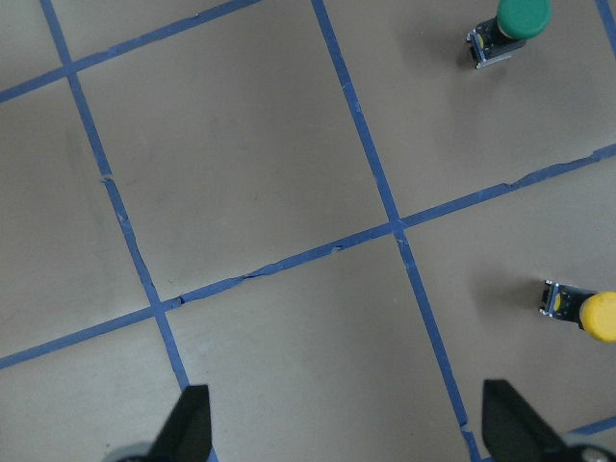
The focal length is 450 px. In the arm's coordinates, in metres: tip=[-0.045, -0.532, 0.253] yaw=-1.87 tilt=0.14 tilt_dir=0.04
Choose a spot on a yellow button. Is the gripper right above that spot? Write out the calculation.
Yellow button: pixel (598, 312)
Where the gripper would land: (336, 297)
Gap right in the picture ~ 0.194 m
Gap up in the picture ~ -0.003 m
Picture right, in the arm's axes = (cos(yaw), sin(yaw)) = (cos(-1.87), sin(-1.87)) = (-0.295, -0.956)
Picture up, in the arm's axes = (-sin(yaw), cos(yaw)) = (0.956, -0.295)
Move = gap right * picture right + gap up * picture up = 0.194 * (-0.295, -0.956) + (-0.003) * (0.956, -0.295) = (-0.060, -0.185) m
Goal = tip + move = (-0.045, -0.532) + (-0.060, -0.185) = (-0.105, -0.717) m
Length of the move = sqrt((-0.060)**2 + (-0.185)**2) = 0.194 m
Lined up (within 0.02 m)? 0.194 >= 0.02, so no
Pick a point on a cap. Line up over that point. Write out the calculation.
Cap: pixel (523, 18)
Where the gripper would land: (336, 297)
Gap right in the picture ~ 0.138 m
Gap up in the picture ~ 0.213 m
Picture right, in the arm's axes = (cos(yaw), sin(yaw)) = (cos(-1.87), sin(-1.87)) = (-0.295, -0.956)
Picture up, in the arm's axes = (-sin(yaw), cos(yaw)) = (0.956, -0.295)
Move = gap right * picture right + gap up * picture up = 0.138 * (-0.295, -0.956) + 0.213 * (0.956, -0.295) = (0.163, -0.195) m
Goal = tip + move = (-0.045, -0.532) + (0.163, -0.195) = (0.118, -0.727) m
Length of the move = sqrt(0.163**2 + (-0.195)**2) = 0.254 m
Lined up before moving (within 0.02 m)? 0.254 >= 0.02, so no
